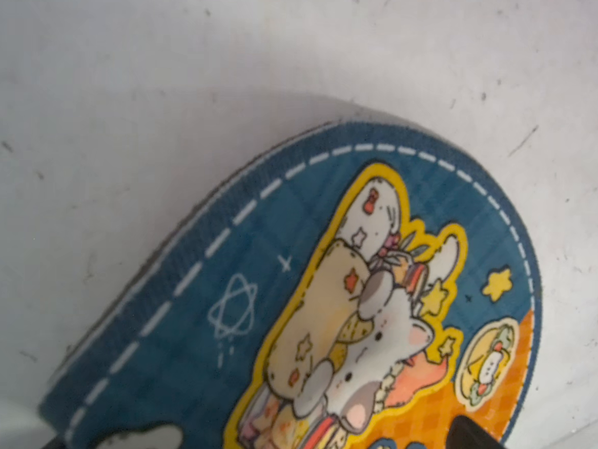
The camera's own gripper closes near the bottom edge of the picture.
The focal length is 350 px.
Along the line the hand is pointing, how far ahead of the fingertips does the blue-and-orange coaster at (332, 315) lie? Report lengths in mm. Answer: 18 millimetres or so.
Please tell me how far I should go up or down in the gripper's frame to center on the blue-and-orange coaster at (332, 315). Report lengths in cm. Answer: Go 2.4 centimetres up.
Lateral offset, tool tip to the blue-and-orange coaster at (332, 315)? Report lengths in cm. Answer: Maybe 1.5 centimetres to the right.
